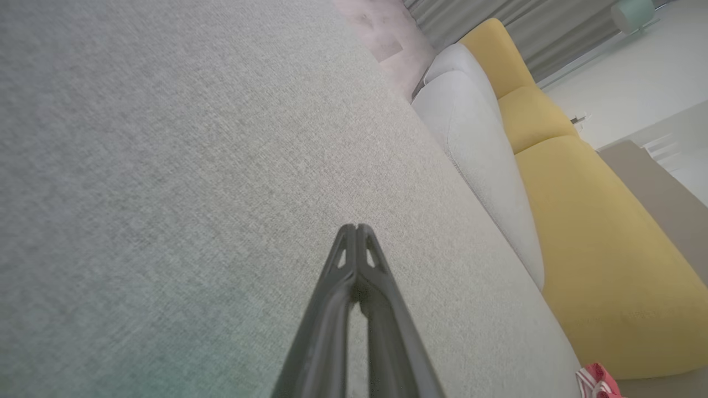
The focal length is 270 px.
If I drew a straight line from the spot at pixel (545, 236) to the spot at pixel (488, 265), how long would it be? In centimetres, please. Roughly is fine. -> 82 cm.
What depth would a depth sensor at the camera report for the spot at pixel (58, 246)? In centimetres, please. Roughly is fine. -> 9 cm.
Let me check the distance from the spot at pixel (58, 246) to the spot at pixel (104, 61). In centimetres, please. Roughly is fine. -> 8 cm.
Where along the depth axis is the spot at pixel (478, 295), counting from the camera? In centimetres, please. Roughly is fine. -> 27 cm.
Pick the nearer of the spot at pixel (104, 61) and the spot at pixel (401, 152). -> The spot at pixel (104, 61).
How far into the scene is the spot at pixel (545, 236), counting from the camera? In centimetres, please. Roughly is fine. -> 95 cm.
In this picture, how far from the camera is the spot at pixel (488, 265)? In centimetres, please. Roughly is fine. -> 31 cm.
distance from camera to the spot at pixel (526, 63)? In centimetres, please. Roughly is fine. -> 295 cm.
